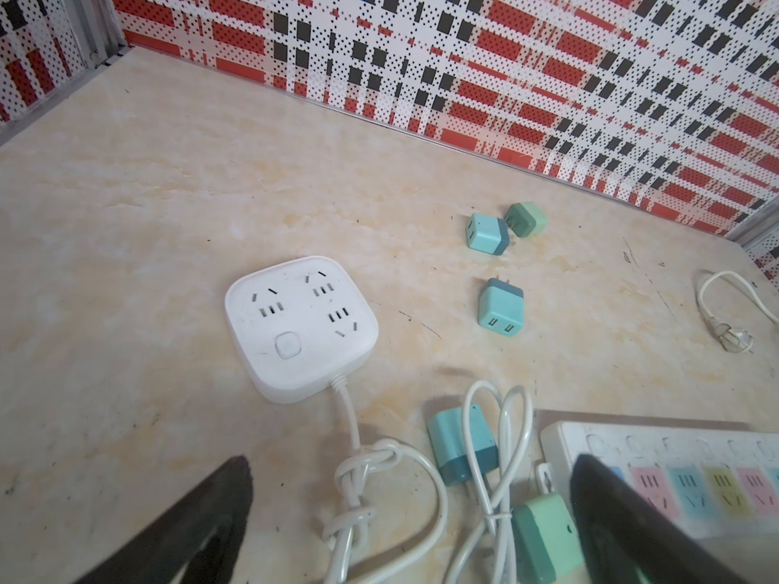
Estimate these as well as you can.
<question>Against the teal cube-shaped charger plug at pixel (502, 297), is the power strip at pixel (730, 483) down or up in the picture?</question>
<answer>Down.</answer>
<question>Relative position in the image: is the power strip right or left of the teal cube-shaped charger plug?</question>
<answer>Right.</answer>
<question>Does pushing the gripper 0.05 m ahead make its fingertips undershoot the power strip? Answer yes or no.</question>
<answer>Yes.</answer>
